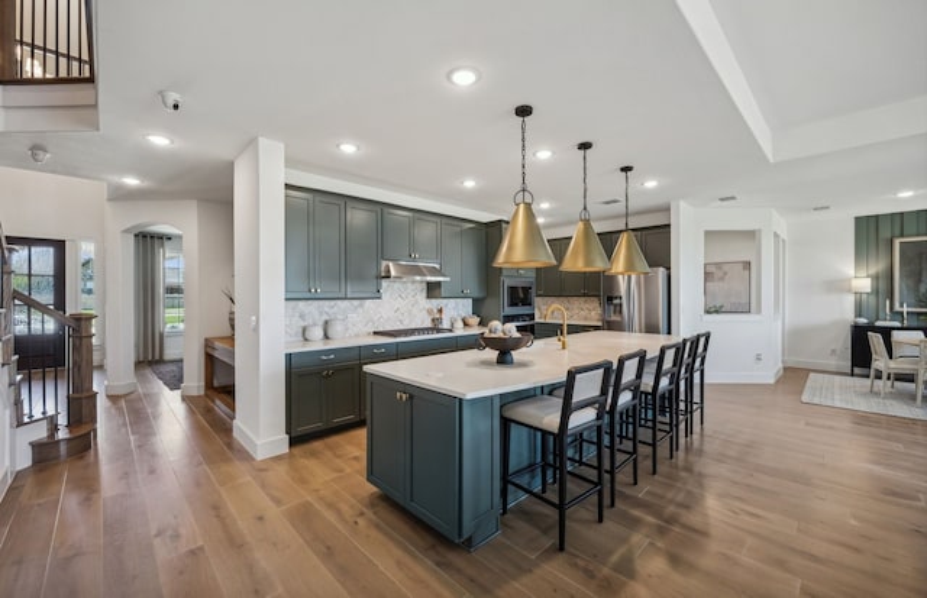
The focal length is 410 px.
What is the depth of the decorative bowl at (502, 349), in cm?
256.2
